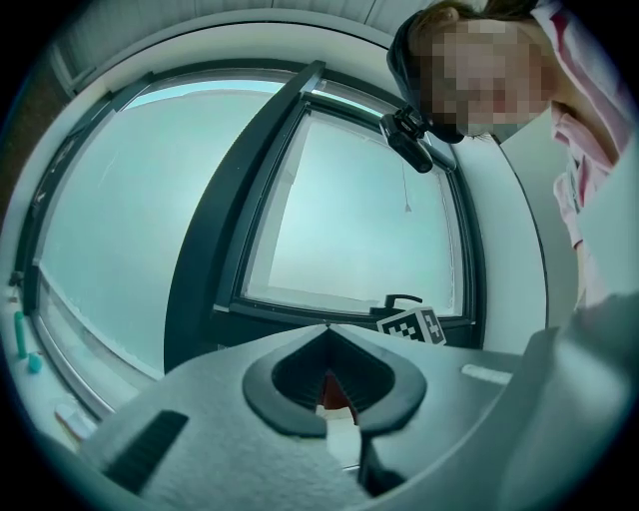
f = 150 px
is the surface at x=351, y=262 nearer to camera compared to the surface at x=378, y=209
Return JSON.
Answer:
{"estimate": true}
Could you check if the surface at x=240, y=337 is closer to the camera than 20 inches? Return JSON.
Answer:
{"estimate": true}
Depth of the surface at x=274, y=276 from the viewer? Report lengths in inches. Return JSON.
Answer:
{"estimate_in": 14.9}
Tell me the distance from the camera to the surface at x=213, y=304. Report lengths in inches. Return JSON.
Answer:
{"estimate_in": 10.0}
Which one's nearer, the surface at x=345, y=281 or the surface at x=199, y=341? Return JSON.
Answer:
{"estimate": "surface at x=199, y=341"}
